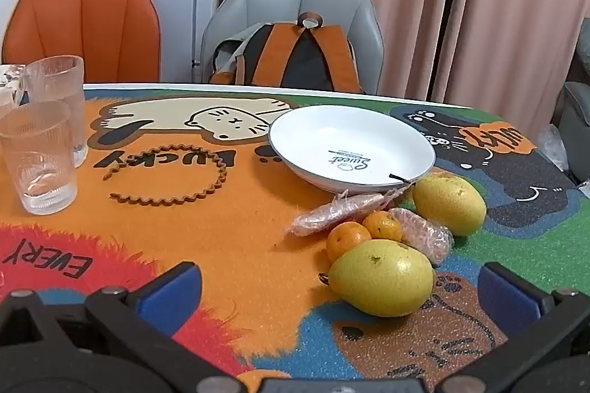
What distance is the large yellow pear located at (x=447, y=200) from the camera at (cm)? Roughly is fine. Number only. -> 41
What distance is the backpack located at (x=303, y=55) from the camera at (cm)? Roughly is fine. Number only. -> 98
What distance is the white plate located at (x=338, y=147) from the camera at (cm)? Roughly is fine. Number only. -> 56
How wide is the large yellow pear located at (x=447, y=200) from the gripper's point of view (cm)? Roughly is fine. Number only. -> 5
